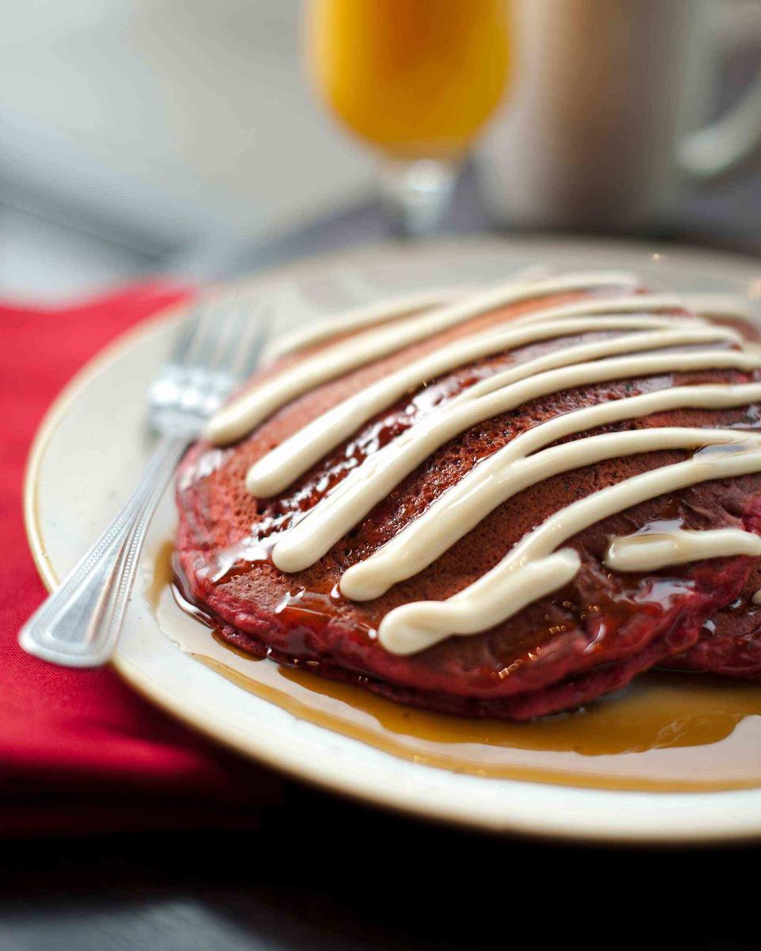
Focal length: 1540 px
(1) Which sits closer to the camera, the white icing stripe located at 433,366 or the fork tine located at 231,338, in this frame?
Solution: The white icing stripe.
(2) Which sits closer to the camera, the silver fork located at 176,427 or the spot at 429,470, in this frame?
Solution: The spot at 429,470.
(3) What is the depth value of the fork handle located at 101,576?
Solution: 375 mm.
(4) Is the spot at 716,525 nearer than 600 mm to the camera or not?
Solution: Yes.
